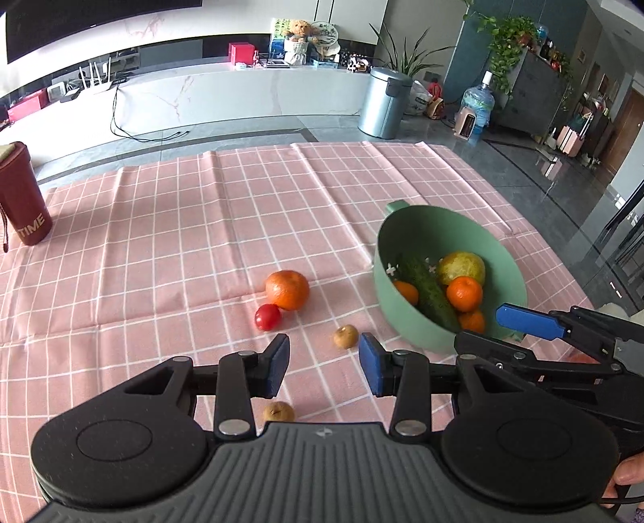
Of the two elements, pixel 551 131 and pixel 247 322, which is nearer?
pixel 247 322

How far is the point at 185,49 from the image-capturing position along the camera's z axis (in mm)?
1273

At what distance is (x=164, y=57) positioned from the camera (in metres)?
1.249

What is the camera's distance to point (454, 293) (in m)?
0.308

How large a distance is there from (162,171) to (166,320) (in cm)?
30.7

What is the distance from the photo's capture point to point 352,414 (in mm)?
264

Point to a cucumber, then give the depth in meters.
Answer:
(429, 291), 0.321 meters

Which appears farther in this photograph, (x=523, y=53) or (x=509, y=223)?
(x=523, y=53)

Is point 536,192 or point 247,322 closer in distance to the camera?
point 247,322

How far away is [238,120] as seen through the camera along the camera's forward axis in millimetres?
1512

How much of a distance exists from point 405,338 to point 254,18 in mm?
1863

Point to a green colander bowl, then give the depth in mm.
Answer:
(450, 225), 376 mm

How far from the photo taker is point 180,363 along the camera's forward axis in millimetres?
87

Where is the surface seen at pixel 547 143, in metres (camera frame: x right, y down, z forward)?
(2.817, -1.583, 2.750)

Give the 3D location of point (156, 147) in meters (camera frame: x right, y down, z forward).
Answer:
(-0.831, -0.607, 1.243)

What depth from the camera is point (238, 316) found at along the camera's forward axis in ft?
1.024

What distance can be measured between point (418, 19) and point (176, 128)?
1.833 meters

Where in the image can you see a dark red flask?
[20, 201]

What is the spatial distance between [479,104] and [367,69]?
3.377 feet

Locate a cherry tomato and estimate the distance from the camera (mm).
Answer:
(268, 316), 296 mm

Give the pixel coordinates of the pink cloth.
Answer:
[201,225]

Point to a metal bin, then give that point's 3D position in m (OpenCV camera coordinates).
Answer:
(384,102), at (0.332, -0.913, 1.445)

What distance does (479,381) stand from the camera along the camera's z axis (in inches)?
2.99
